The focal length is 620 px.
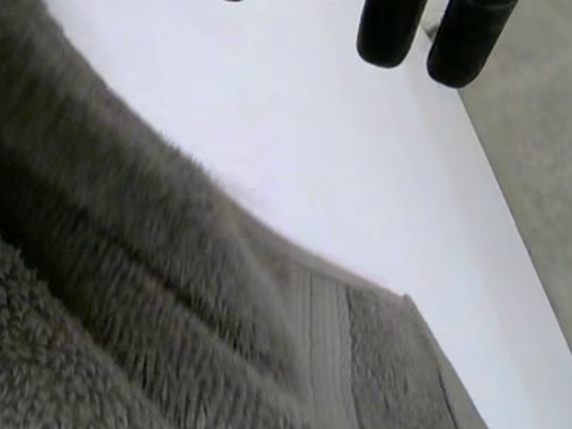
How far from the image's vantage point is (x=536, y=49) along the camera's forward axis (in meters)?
0.74

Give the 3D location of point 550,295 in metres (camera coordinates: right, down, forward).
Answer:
(0.253, 0.078, 0.629)

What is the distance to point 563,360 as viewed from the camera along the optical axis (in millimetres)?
577

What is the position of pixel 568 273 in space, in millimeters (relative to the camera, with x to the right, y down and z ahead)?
(268, 56, 629)

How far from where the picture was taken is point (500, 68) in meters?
0.76

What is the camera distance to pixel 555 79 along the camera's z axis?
71.0 cm

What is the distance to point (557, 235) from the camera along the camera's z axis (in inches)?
25.54

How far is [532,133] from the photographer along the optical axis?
27.76 inches

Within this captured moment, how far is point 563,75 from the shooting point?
0.70 m

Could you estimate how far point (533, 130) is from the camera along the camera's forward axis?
0.70 metres

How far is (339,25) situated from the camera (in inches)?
20.77

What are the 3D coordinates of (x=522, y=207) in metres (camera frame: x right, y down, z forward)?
(0.245, -0.008, 0.681)
